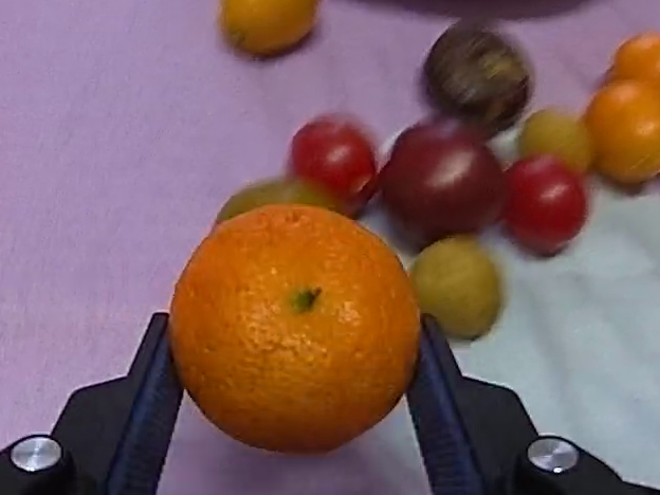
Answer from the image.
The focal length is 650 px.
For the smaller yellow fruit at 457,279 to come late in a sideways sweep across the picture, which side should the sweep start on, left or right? Left
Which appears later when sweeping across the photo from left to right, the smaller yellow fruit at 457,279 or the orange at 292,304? The smaller yellow fruit
